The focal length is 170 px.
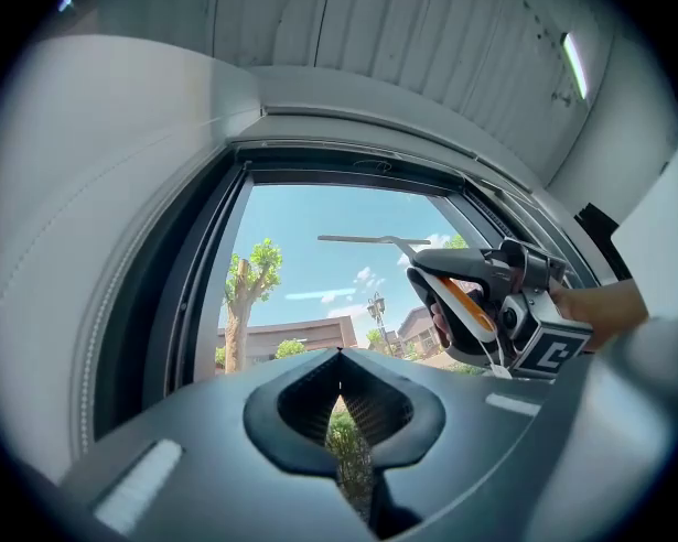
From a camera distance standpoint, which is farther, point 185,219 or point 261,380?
point 185,219

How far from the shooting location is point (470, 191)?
504 millimetres

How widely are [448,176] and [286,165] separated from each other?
560 millimetres

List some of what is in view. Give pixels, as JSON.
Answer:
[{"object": "thin grey blade", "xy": [366, 240]}]

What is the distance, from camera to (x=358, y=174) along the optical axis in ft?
1.346

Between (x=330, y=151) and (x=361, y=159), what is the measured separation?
3.41 inches

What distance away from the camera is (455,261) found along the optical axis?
13.8 cm

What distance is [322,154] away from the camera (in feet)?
1.235

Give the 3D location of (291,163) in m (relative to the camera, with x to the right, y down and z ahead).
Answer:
(-0.119, -0.269, 0.366)

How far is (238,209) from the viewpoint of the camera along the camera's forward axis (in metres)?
0.300

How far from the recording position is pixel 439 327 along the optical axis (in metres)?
0.148

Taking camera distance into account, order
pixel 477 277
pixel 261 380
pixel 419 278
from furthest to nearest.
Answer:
pixel 419 278 → pixel 477 277 → pixel 261 380

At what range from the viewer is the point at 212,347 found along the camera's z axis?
0.524 feet

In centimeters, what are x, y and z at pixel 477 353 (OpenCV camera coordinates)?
(12.3, 7.3, 11.4)

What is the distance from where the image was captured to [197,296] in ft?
0.527

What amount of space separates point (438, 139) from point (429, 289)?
4.680ft

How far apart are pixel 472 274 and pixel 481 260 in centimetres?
1.8

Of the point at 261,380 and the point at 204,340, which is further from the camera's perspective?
the point at 204,340
